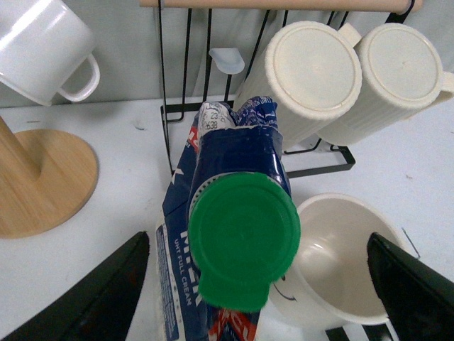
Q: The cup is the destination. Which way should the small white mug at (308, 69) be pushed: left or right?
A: right
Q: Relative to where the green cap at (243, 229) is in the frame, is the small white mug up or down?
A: up
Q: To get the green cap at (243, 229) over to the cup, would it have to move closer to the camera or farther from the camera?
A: farther
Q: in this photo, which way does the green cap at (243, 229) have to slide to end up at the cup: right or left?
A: right
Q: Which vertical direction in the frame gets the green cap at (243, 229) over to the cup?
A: up
